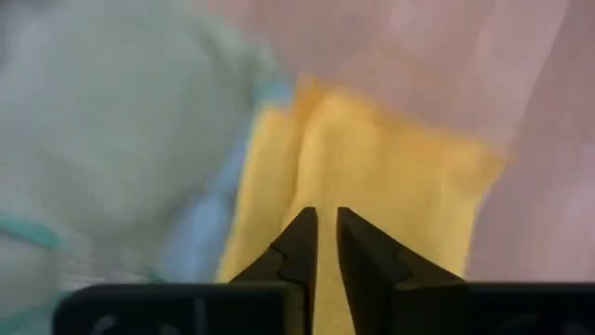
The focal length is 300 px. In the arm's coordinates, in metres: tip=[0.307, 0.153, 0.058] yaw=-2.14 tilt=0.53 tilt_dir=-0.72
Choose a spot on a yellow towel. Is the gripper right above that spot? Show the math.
Yellow towel: at (372, 195)
Going straight down, the gripper lands at: (308, 223)
Error right in the picture ≈ 0.030 m
Error up in the picture ≈ 0.013 m
Picture right, in the arm's axes = (cos(yaw), sin(yaw)) = (cos(-2.14), sin(-2.14)) = (-0.539, -0.842)
Picture up, in the arm's axes = (-sin(yaw), cos(yaw)) = (0.842, -0.539)
Move = error right × picture right + error up × picture up = 0.030 × (-0.539, -0.842) + 0.013 × (0.842, -0.539) = (-0.005, -0.032) m
New position = tip + move = (0.307, 0.153) + (-0.005, -0.032) = (0.302, 0.121) m
Length of the move = √((-0.005)² + (-0.032)²) = 0.032 m
Lined up (within 0.02 m)? 0.032 ≥ 0.02, so no
